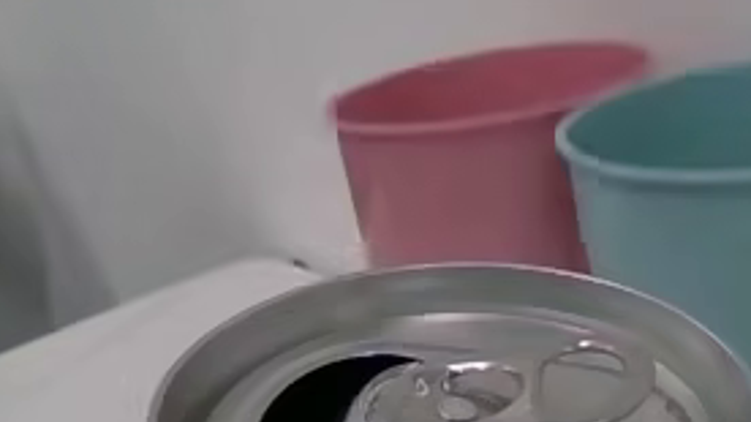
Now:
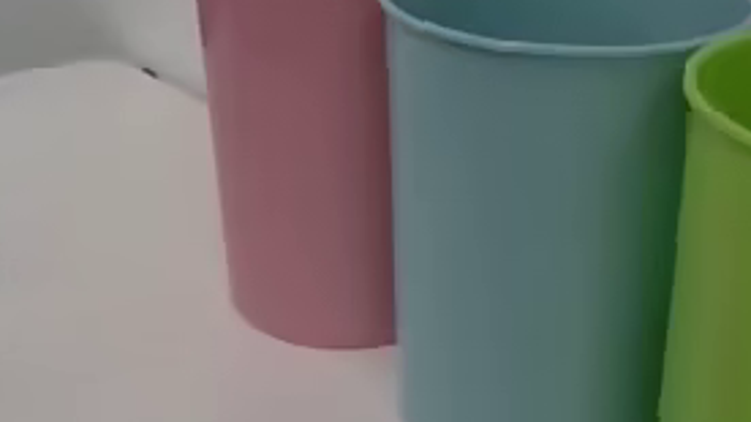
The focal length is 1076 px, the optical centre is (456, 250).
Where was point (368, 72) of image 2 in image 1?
[552, 229]
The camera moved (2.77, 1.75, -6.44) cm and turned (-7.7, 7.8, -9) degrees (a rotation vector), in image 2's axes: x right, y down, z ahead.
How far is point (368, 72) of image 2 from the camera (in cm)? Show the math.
Same point in image 1: (552, 229)
Lens distortion: small
Without the rotation = (552, 229) rotated by (7.7, -7.8, 9) degrees = (419, 88)
Disparity in x = 419 − 368 = 51 px
Pixels from centre = 419 − 456 = -37 px
Depth = (focal length × move right − pixels from centre × move ahead) ÷ disparity = (1076 × 2.77 − (-37) × (-6.44)) ÷ 51 = (2980.52 − 238.28) ÷ 51 = 2742.24 ÷ 51 = 53.8 cm
